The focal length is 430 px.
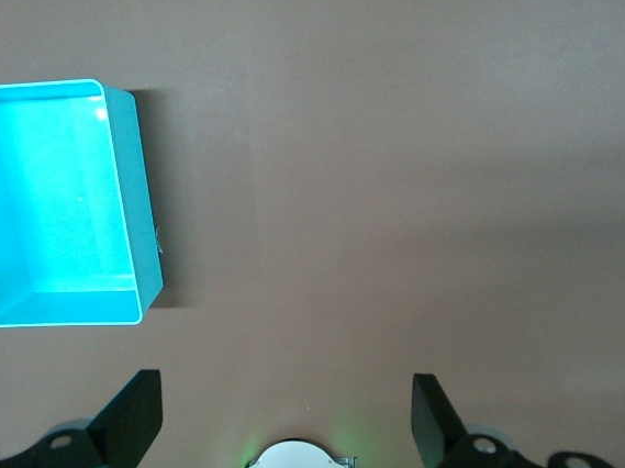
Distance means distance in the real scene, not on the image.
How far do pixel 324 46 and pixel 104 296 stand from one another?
0.51 meters

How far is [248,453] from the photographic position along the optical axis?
2.491ft

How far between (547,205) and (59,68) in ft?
2.39

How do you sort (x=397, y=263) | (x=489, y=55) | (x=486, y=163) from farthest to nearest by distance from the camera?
(x=397, y=263) > (x=486, y=163) > (x=489, y=55)

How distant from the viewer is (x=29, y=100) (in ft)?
2.02

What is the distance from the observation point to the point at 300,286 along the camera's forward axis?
2.199 ft

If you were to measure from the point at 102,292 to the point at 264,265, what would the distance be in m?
0.27

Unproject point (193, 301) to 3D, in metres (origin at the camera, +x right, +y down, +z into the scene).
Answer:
(-0.191, 0.109, 0.687)

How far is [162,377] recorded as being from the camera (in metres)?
0.73

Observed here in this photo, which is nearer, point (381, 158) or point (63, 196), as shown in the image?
point (381, 158)

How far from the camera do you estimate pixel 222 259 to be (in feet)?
2.19

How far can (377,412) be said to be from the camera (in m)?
0.72

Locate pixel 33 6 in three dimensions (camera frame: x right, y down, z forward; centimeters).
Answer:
(-38.3, -31.3, 58.3)

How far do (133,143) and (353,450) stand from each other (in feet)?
2.04

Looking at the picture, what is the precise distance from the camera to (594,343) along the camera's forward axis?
669mm

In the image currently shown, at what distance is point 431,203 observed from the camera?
62.6 cm

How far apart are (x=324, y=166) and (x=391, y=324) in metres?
0.27

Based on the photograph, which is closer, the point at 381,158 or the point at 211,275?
the point at 381,158

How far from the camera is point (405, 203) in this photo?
0.63 m

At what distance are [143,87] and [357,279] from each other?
0.42 m

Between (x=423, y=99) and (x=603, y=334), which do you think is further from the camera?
(x=603, y=334)

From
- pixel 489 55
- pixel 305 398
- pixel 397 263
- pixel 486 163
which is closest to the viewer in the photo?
pixel 489 55

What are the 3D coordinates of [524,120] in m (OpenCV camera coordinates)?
(0.295, -0.158, 0.588)
